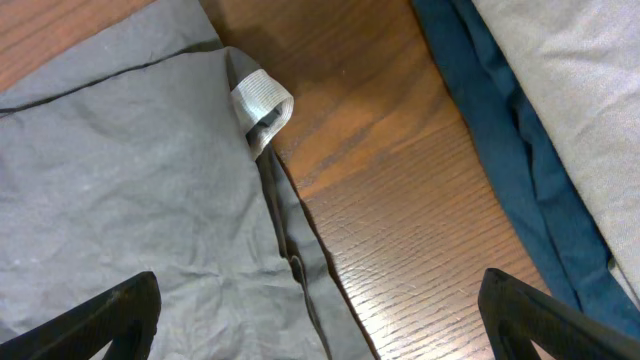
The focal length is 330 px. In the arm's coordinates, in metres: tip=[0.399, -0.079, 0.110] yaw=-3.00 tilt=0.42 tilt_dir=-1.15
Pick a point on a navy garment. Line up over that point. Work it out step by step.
Navy garment: at (538, 198)
Where the gripper would land: (340, 227)
Offset right in the image ≈ 0.118 m
Offset up in the image ≈ 0.022 m
Image right, in the arm's axes = (cos(yaw), sin(yaw)) = (cos(-3.00), sin(-3.00)) = (-0.990, -0.141)
Image up, in the arm's axes = (-sin(yaw), cos(yaw)) = (0.141, -0.990)
Move = offset right × image right + offset up × image up = 0.118 × (-0.990, -0.141) + 0.022 × (0.141, -0.990) = (-0.114, -0.038) m
Target = tip + move = (0.399, -0.079) + (-0.114, -0.038) = (0.285, -0.117) m
Distance to move = √((-0.114)² + (-0.038)²) = 0.120 m
Lined up before the move (within 0.02 m)? 0.120 ≥ 0.02, so no
